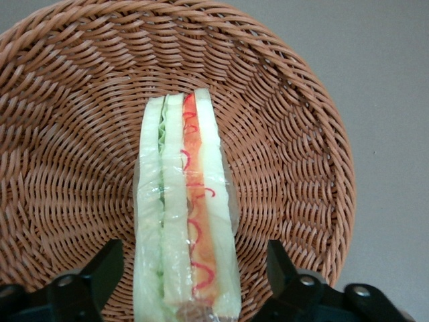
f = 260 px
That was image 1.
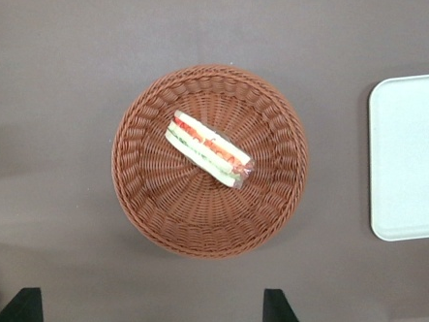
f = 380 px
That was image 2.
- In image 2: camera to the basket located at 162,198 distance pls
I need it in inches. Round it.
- about 24 inches
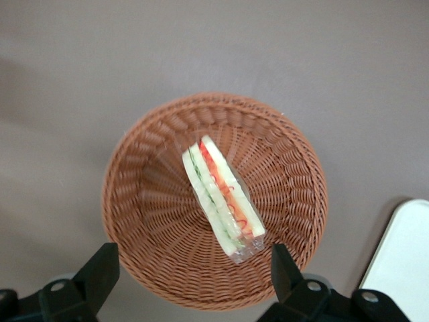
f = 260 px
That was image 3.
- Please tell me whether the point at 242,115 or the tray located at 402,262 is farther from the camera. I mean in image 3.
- the tray located at 402,262
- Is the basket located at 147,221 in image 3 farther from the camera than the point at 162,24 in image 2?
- no
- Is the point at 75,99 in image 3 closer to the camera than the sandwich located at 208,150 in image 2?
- yes
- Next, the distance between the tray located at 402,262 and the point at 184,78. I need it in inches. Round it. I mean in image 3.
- about 17 inches
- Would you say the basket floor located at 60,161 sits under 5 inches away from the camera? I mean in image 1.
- no
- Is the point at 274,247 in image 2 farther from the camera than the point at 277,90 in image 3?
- yes
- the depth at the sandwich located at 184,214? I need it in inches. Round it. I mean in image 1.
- about 5 inches
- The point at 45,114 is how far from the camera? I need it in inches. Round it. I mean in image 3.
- about 15 inches
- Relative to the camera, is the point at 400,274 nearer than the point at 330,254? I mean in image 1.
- no
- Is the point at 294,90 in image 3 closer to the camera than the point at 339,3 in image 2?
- yes
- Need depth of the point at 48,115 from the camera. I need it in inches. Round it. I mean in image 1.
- about 8 inches
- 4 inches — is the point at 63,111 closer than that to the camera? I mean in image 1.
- no
